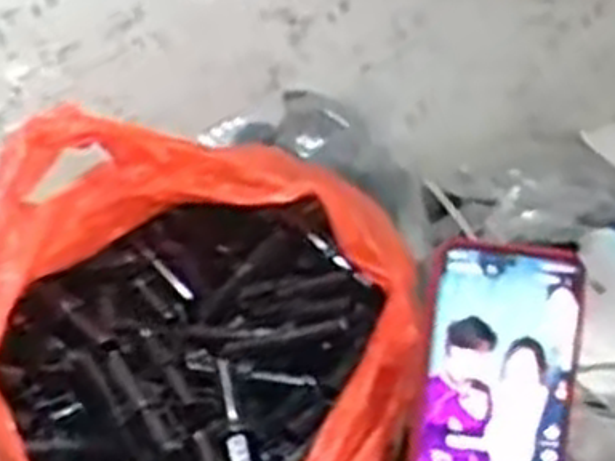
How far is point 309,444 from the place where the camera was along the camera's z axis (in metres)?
0.56

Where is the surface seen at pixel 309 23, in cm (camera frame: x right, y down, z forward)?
(0.2, -16.2, 89.0)

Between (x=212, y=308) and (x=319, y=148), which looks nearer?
(x=212, y=308)

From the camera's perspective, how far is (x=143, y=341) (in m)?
0.64

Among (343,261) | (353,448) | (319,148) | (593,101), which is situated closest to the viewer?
(353,448)

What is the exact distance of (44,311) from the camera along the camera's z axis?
0.64m

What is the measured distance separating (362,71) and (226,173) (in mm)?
313

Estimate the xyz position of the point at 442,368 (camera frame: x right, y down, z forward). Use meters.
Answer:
(0.068, 0.070, 0.573)

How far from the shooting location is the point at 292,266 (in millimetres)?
669

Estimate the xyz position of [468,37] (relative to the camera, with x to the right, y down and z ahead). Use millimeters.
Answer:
(131, -157, 935)

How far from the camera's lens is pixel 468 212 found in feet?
2.94

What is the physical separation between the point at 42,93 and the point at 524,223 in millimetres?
376

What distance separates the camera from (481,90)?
96.3 cm

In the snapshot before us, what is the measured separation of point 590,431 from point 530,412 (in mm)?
101

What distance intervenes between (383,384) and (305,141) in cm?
29.5

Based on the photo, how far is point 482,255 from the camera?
0.58m

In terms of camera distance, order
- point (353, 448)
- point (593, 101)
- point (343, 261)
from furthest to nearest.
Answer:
1. point (593, 101)
2. point (343, 261)
3. point (353, 448)

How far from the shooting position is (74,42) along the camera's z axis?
827 millimetres

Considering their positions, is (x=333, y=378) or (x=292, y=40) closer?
(x=333, y=378)

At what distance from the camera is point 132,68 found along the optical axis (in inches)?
33.49

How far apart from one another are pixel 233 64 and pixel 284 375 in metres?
0.34

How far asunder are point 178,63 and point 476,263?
371 mm

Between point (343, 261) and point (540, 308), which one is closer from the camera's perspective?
point (540, 308)
